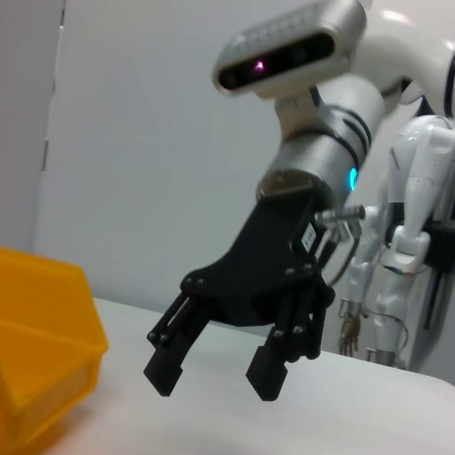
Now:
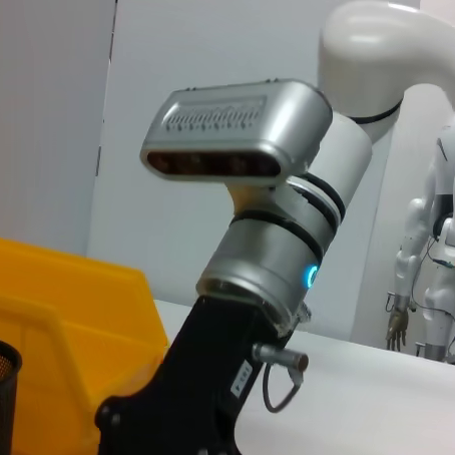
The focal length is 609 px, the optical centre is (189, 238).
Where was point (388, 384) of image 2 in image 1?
[334, 386]
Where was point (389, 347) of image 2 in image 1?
[342, 352]
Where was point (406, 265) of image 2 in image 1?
[359, 271]
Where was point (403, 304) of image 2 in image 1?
[355, 310]
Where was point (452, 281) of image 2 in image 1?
[402, 287]
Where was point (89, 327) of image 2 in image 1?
[24, 325]
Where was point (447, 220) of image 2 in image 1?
[398, 228]
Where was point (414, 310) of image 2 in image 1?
[366, 316]
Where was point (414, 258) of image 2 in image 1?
[366, 264]
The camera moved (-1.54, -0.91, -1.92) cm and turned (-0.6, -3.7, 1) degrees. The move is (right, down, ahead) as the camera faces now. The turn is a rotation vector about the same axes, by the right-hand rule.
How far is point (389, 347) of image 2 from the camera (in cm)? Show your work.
In image 1: (342, 352)
Lens distortion: small
Without the rotation = (342, 352) rotated by (0.6, 3.7, -1) degrees = (386, 344)
Disparity in x = 386 - 389 = -3 px, too small to triangulate
Depth by eye: about 242.2 cm
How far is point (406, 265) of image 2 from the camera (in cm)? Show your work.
In image 1: (359, 271)
Lens distortion: small
Without the rotation = (359, 271) rotated by (0.6, 3.7, -1) degrees = (403, 262)
Disparity in x = 403 - 406 = -3 px, too small to triangulate
Depth by eye: about 227.8 cm
